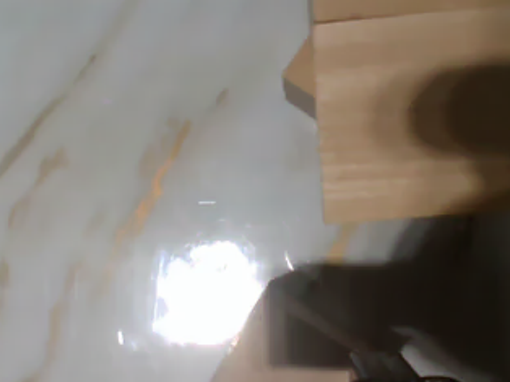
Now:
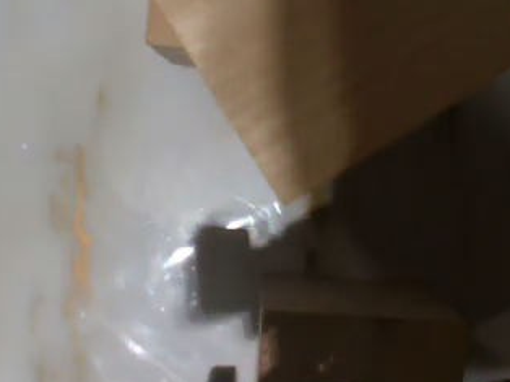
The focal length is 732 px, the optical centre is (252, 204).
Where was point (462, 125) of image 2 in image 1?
[469, 249]
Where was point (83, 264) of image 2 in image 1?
[147, 207]
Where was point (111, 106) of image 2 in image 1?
[226, 106]
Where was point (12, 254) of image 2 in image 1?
[100, 174]
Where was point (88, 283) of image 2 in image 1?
[142, 223]
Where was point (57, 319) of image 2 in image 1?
[107, 237]
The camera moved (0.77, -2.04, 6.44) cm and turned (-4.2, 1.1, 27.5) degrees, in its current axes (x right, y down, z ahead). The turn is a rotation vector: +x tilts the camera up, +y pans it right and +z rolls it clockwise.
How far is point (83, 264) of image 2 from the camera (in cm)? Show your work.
Match in image 1: (147, 207)
Lens distortion: small
Without the rotation = (147, 207) rotated by (4.2, -1.1, -27.5) degrees = (134, 207)
Disparity in y = 207 - 264 = -57 px
Pixels from centre = 207 - 204 = 3 px
Depth = (focal length × move down - pixels from centre × move ahead) / disparity = (732 × (-2.04) - 3 × 6.44) / (-57) = (-1493.28 - 19.32) / (-57) = -1512.6 / (-57) = 26.5 cm
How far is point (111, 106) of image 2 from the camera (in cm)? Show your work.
Match in image 1: (226, 106)
Lens distortion: small
Without the rotation = (226, 106) rotated by (4.2, -1.1, -27.5) degrees = (156, 79)
Disparity in x = 156 - 111 = 45 px
Pixels from centre = 156 - 252 = -96 px
Depth = (focal length × move right - pixels from centre × move ahead) / disparity = (732 × 0.77 - (-96) × 6.44) / 45 = (563.64 - (-618.24)) / 45 = 1181.88 / 45 = 26.3 cm
